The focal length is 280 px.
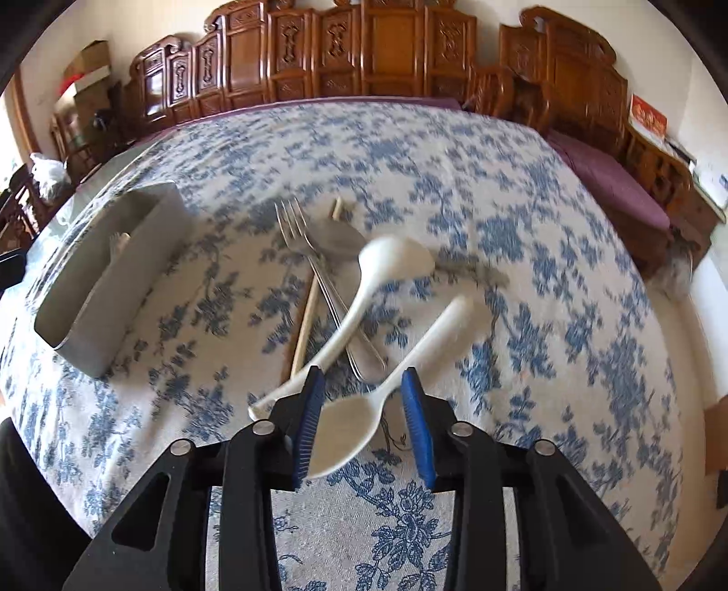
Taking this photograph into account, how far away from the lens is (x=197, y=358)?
17.0 centimetres

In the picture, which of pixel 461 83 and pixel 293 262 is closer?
pixel 293 262

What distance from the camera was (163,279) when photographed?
0.712 feet

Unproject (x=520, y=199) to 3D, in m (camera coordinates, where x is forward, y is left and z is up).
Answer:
(0.274, -0.185, 0.126)

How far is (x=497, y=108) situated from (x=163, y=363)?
814mm

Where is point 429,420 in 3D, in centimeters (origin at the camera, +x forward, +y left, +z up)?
(8.3, -2.1, -3.6)

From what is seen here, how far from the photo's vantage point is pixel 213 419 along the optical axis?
0.146 meters

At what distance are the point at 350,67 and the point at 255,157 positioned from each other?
3.188 feet

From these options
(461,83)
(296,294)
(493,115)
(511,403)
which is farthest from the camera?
(461,83)

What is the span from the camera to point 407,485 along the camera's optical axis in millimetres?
125

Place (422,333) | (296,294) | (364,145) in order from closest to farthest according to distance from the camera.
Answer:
(422,333) < (296,294) < (364,145)

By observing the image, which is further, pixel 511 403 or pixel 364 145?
pixel 364 145

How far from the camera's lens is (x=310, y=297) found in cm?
19.4

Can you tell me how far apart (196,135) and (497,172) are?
0.643m

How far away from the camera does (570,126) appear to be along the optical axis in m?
0.798

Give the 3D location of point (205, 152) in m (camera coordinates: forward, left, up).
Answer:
(0.397, 0.286, 0.282)

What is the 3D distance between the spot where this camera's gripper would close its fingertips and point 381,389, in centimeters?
3.1

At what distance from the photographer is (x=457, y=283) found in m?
0.202

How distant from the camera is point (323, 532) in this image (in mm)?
110

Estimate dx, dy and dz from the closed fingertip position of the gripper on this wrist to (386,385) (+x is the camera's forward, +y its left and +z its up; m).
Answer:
(0.029, -0.013, -0.009)

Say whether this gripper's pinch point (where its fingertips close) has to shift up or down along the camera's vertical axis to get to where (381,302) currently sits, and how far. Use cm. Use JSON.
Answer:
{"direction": "up", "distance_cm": 4.0}

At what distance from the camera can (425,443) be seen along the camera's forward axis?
2.90 inches

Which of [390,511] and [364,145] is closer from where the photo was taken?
[390,511]

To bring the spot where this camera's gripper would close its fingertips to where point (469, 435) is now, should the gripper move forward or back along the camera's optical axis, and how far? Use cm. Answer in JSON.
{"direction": "back", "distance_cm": 5.7}

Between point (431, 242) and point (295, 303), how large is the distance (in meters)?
0.123

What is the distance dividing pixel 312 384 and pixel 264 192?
10.26 inches

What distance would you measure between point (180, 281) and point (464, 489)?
256 mm
